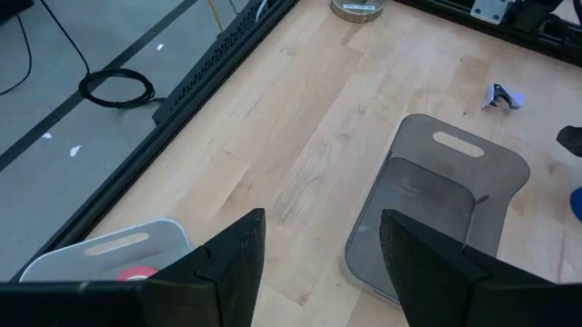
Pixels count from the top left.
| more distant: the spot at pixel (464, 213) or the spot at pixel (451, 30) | the spot at pixel (451, 30) |
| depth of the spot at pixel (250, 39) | 46.7cm |
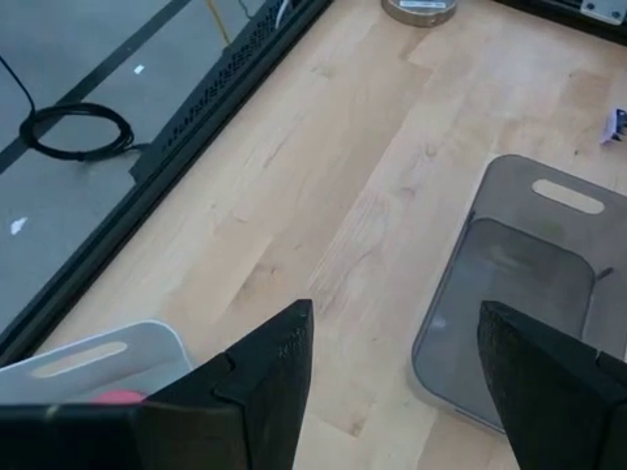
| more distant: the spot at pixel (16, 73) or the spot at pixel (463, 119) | the spot at pixel (16, 73) |
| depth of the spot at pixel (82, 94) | 165.3cm |
